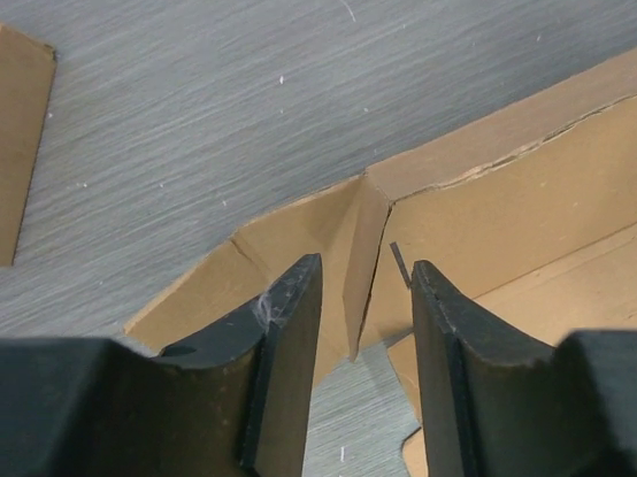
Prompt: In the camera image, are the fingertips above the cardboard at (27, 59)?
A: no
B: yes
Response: A

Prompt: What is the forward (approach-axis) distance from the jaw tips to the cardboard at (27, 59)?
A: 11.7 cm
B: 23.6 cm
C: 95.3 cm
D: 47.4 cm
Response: B

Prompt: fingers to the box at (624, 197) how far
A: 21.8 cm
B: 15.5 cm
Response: A

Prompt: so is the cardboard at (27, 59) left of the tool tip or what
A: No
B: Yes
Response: B

